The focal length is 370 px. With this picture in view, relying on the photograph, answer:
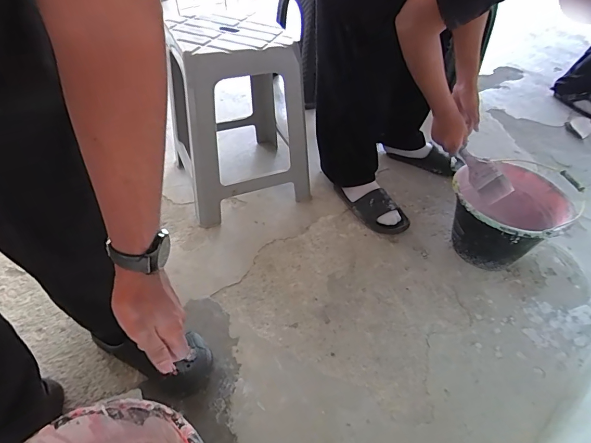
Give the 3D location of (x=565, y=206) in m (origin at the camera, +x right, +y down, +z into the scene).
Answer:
(0.732, -0.042, 0.959)

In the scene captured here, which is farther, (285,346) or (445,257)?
(445,257)

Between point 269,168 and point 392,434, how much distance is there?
3.076ft

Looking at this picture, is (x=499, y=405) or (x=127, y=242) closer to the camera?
(x=127, y=242)

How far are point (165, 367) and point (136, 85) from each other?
33.2cm

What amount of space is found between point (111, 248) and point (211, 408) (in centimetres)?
45.0

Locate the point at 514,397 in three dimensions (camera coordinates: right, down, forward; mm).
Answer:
(468, 376, 762)

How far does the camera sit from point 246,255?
101.6 centimetres

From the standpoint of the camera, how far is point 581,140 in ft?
5.460

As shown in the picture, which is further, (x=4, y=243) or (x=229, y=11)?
(x=229, y=11)

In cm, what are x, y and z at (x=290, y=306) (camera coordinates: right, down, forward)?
(-1.2, 20.7, 89.4)

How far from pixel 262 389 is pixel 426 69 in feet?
2.581

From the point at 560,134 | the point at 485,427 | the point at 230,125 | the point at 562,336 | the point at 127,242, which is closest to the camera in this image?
the point at 127,242

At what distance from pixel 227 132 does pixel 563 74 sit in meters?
1.895

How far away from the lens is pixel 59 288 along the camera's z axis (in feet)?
2.083

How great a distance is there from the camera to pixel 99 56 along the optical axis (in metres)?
0.283

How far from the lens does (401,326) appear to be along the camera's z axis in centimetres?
87.7

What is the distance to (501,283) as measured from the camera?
1.000 meters

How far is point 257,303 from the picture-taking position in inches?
35.38

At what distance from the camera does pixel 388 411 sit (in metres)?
0.737

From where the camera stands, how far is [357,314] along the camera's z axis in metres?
0.895

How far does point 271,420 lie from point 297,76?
0.761m

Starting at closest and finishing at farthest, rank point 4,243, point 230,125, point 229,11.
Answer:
1. point 4,243
2. point 230,125
3. point 229,11
